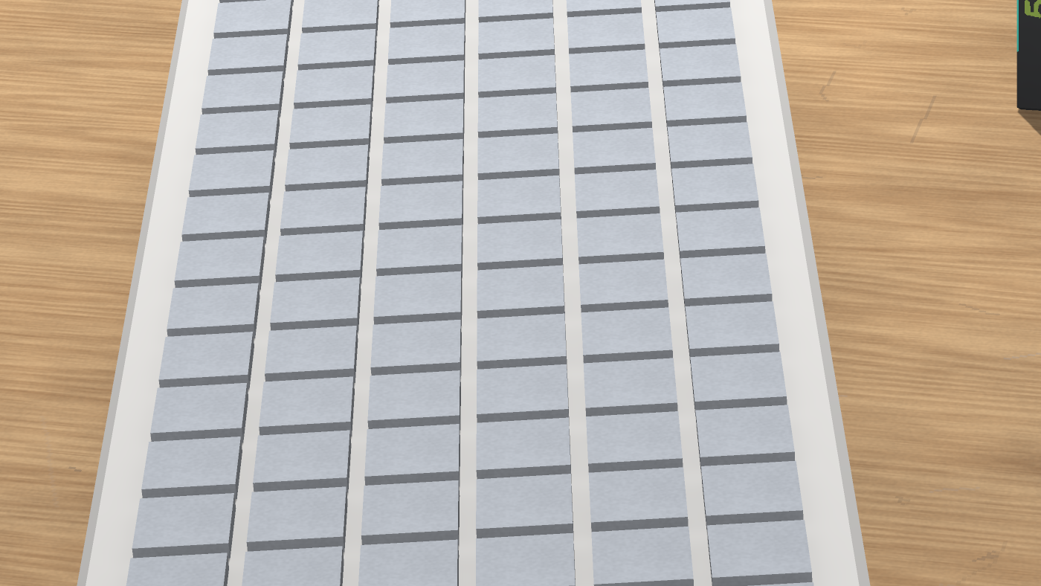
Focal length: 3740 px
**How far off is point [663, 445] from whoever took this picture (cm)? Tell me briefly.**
I'd estimate 63.7 centimeters.

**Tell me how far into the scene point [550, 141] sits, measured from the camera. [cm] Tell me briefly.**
Close to 74.5 centimeters.

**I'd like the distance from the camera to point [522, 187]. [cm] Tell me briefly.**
The depth is 72.8 centimeters.

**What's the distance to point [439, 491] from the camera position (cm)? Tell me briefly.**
That's 62.8 centimeters.

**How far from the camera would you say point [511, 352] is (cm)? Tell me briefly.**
Looks like 67.0 centimeters.

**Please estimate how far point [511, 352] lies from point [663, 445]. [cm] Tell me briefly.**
About 4.4 centimeters.

